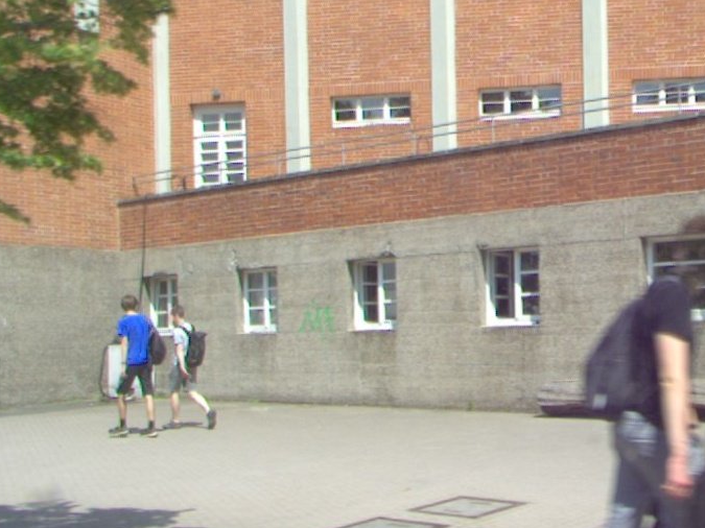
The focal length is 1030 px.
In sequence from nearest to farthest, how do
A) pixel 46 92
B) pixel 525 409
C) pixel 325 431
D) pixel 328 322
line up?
1. pixel 46 92
2. pixel 325 431
3. pixel 525 409
4. pixel 328 322

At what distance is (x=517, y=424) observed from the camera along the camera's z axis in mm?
14083

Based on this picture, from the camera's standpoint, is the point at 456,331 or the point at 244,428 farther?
the point at 456,331

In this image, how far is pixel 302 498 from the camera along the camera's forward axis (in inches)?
352

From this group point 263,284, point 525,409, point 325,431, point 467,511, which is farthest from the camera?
point 263,284

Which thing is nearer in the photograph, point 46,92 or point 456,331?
point 46,92

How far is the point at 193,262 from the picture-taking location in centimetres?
2157

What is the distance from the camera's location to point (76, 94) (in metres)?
6.34

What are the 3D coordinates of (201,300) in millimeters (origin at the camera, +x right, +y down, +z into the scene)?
(-2910, 712, 21379)

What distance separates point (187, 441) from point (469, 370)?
4.87 metres

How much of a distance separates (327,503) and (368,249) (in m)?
9.83

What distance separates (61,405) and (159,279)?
3670mm

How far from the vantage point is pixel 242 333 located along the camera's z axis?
2042 cm

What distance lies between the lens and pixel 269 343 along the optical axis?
65.4 ft

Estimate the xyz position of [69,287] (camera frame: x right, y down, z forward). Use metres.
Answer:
(-5.58, 0.52, 22.37)

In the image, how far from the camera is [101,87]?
21.7 feet

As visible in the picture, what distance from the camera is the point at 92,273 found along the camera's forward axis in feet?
74.6

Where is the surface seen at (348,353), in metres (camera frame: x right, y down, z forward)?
(-0.04, 1.52, 18.47)

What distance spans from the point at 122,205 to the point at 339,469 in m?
13.8

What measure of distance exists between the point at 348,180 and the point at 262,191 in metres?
2.25

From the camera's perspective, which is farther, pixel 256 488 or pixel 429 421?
pixel 429 421

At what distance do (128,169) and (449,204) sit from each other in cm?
909

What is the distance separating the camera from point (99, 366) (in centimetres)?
2269
